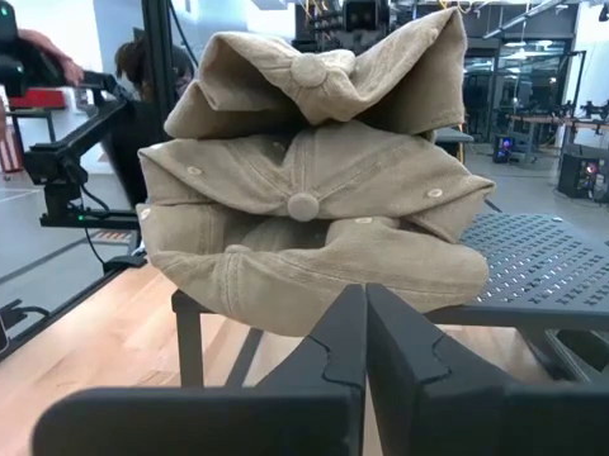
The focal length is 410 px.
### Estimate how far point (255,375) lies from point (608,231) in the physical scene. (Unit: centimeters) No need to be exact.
~351 centimeters

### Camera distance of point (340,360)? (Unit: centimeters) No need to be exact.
~6 centimeters

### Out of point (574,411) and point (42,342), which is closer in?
point (574,411)

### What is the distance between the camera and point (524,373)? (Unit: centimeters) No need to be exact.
~38 centimeters

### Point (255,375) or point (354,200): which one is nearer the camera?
point (354,200)

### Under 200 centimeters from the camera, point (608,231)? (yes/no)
no

